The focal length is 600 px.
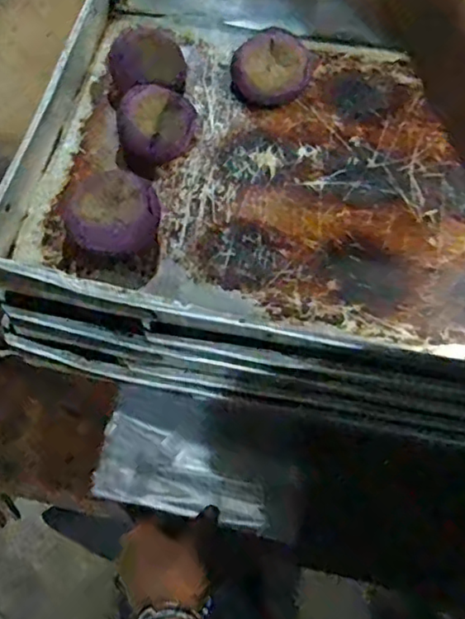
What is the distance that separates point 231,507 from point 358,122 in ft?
1.294

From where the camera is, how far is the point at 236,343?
0.488 meters

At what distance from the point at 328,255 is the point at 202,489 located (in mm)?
253

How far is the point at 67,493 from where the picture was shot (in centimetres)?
59.2

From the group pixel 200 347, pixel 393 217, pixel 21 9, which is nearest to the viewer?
pixel 200 347

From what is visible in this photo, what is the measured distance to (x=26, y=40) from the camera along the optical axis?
0.890 meters

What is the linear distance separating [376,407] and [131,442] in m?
0.242

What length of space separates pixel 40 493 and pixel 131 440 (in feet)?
0.325

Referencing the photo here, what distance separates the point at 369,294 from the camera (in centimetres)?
52.7

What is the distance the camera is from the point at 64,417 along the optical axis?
2.005ft

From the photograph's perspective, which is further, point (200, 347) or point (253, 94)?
point (253, 94)

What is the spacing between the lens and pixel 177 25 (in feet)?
2.165

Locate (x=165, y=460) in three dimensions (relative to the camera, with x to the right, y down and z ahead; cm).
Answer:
(-6.8, 14.5, 61.9)

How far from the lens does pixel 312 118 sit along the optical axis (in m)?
0.613

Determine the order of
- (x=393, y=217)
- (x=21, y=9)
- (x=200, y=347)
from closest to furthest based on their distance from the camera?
(x=200, y=347) < (x=393, y=217) < (x=21, y=9)

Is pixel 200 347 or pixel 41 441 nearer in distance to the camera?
pixel 200 347

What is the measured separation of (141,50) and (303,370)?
35.0cm

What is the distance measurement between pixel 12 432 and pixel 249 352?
268 mm

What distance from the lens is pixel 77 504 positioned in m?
0.592

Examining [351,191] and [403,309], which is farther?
[351,191]

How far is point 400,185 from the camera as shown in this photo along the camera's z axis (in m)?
0.587

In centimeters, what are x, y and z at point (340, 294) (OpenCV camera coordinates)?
(8.8, -1.5, 52.5)

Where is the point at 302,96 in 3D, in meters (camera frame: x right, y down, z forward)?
(0.074, -0.225, 0.627)
